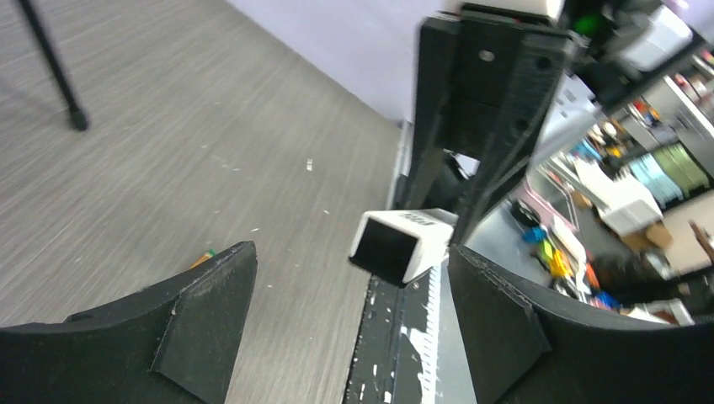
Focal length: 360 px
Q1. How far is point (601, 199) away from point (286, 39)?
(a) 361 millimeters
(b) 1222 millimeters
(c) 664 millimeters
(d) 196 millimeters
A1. (b)

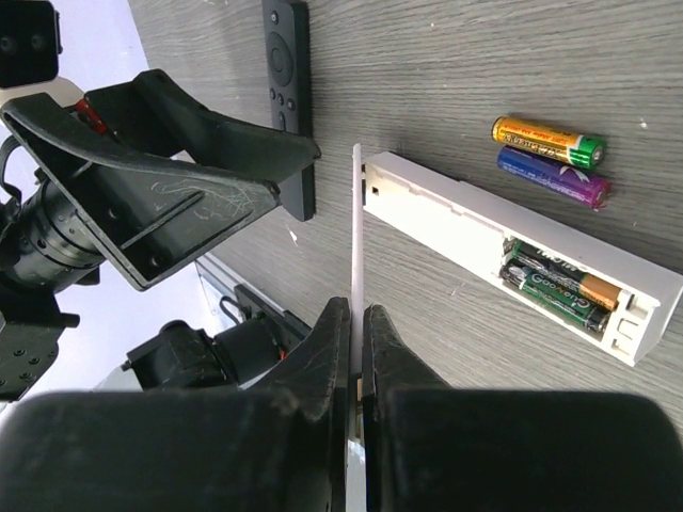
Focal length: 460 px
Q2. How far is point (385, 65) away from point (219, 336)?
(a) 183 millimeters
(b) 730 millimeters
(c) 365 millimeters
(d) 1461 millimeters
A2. (c)

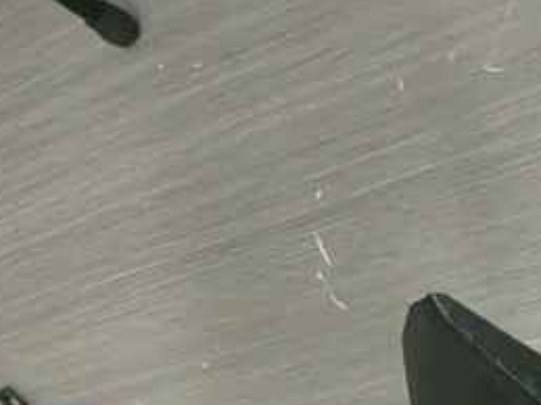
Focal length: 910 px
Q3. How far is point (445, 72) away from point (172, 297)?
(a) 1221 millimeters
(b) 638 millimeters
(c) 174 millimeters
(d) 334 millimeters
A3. (c)

